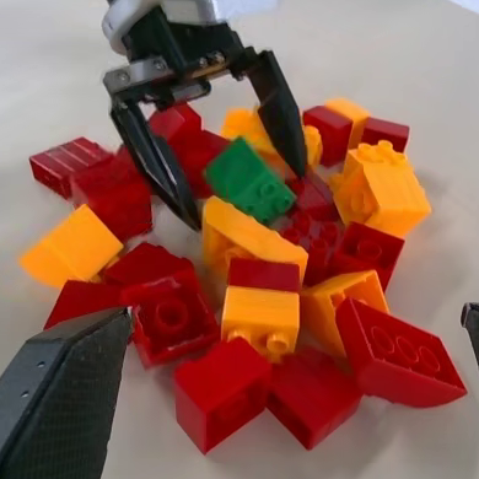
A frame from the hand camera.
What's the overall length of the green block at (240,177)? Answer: 4.2 cm.
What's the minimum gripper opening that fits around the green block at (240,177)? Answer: 2.6 cm.
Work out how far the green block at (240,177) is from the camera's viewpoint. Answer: 24.0 cm.
